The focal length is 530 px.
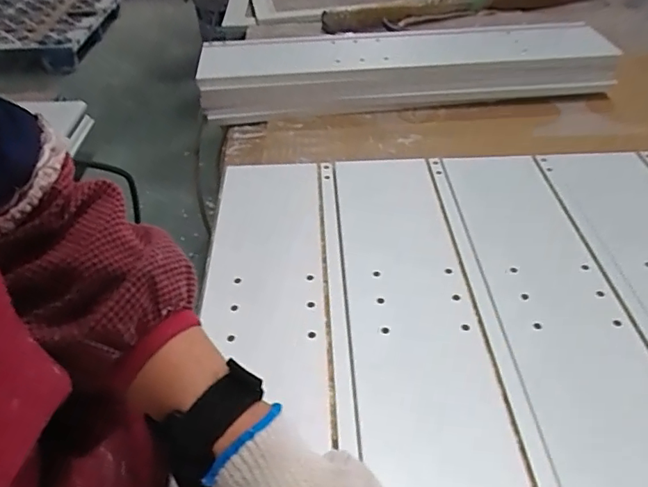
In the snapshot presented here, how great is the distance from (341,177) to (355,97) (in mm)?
154

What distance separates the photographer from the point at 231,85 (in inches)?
26.29

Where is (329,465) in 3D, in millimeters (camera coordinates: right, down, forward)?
(3, 113, 269)

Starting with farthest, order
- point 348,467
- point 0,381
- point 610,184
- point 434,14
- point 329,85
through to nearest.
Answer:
point 434,14, point 329,85, point 610,184, point 348,467, point 0,381

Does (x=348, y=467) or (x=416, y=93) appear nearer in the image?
(x=348, y=467)

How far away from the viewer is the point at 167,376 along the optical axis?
264mm

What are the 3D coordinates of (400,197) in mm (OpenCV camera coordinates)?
(81, -49, 559)

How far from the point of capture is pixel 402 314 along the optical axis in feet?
1.414

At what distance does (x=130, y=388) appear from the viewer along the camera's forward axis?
0.266 metres

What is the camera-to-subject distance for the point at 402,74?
0.679 m

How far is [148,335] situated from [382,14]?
0.838 m

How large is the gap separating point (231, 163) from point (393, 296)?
27.2 cm

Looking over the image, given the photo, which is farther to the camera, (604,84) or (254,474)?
(604,84)

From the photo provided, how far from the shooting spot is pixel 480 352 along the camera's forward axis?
0.407 metres

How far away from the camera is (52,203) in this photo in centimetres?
25.9

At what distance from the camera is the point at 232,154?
2.104ft

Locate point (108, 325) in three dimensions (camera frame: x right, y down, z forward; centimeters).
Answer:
(-10.2, 3.9, 25.0)

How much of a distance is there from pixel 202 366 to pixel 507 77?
0.586 metres

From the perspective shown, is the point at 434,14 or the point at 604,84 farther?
the point at 434,14

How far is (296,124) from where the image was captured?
67.9 cm

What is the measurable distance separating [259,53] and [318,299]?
0.418 metres

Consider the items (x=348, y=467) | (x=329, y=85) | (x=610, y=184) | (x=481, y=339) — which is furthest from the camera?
(x=329, y=85)

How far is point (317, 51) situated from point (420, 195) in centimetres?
26.9
